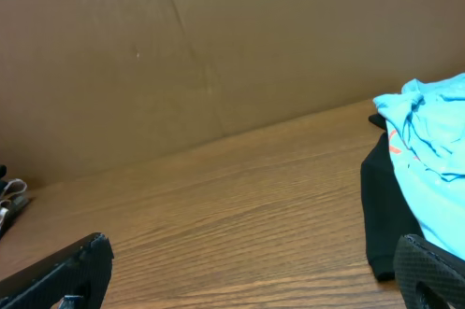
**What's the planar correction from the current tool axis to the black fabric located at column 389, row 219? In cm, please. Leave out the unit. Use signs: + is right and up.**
[14.1, -13.5]

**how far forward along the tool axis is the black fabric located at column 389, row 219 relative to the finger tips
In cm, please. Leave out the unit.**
18.0

